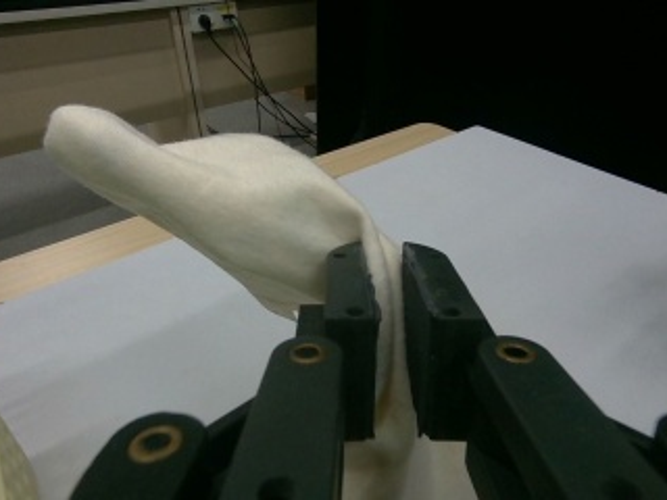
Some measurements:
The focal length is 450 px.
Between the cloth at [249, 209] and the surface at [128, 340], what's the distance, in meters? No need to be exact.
Around 0.27 m, point to point.
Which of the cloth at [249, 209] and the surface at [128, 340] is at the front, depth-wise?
I'd say the cloth at [249, 209].
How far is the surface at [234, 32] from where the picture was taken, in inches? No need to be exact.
Depth: 63 in.
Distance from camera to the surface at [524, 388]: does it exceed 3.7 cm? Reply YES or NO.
YES
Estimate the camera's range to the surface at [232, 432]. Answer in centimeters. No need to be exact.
7 cm.
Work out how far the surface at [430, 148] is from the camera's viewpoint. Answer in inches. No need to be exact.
Around 23 in.
